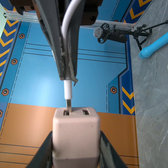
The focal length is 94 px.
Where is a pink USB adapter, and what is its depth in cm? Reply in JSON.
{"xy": [76, 124], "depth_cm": 7.3}
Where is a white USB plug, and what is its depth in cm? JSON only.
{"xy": [68, 89], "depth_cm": 8.2}
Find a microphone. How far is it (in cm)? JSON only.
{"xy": [105, 33], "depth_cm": 50.9}
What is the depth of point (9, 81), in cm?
59.4
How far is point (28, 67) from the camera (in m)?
0.62
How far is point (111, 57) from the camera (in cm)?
67.4
